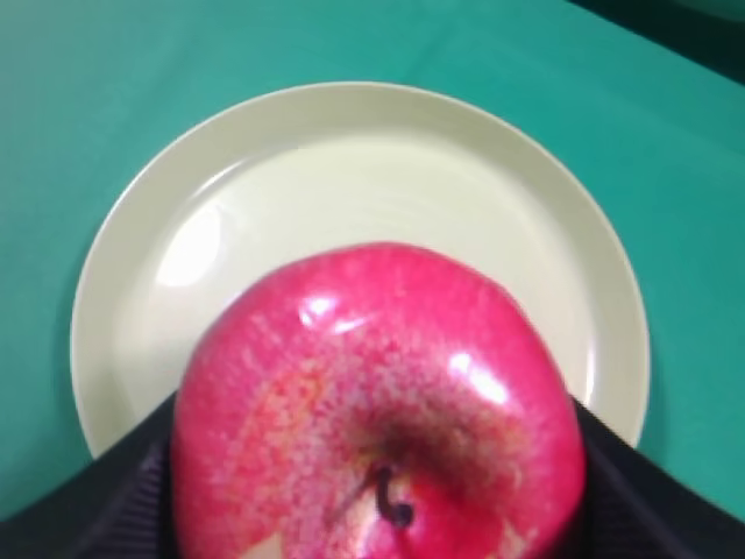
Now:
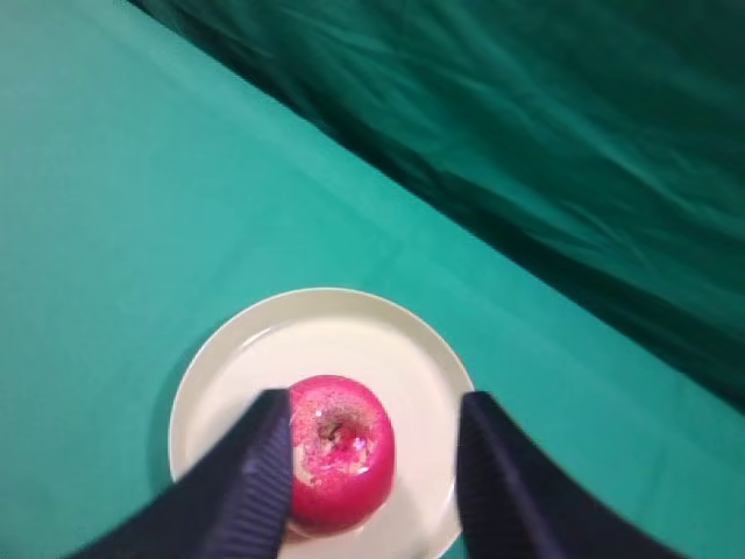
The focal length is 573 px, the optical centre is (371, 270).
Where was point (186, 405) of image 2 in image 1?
[108, 289]
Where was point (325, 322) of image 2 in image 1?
[339, 144]
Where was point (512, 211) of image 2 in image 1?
out of view
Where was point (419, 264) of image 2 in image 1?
[488, 48]
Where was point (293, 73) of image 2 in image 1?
out of view
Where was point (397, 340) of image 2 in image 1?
[463, 164]
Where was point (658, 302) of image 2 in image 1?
out of view
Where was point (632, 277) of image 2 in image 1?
out of view
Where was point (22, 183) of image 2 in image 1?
out of view
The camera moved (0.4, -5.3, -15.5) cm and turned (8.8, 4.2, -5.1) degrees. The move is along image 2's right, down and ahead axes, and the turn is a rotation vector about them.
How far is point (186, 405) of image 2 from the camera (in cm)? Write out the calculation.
In image 1: (108, 289)
Lens distortion: small
Corrected for the turn = (108, 289) rotated by (-8.8, -4.2, 5.1) degrees = (46, 354)
Disparity in x = 46 - 186 = -140 px
Pixels from centre = 46 - 371 = -325 px
Depth = (focal length · move right - pixels from centre · move ahead) / disparity = (573 · 0.4 - (-325) · (-15.5)) / (-140) = (229.2 - 5037.5) / (-140) = -4808.3 / (-140) = 34.3 cm
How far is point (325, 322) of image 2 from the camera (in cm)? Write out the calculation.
In image 1: (339, 144)
Lens distortion: small
Corrected for the turn = (339, 144) rotated by (-8.8, -4.2, 5.1) degrees = (305, 229)
Disparity in y = 229 - 322 = -93 px
Pixels from centre = 229 - 270 = -41 px
Depth = (focal length · move down - pixels from centre · move ahead) / disparity = (573 · (-5.3) - (-41) · (-15.5)) / (-93) = (-3036.9 - 635.5) / (-93) = -3672.4 / (-93) = 39.5 cm
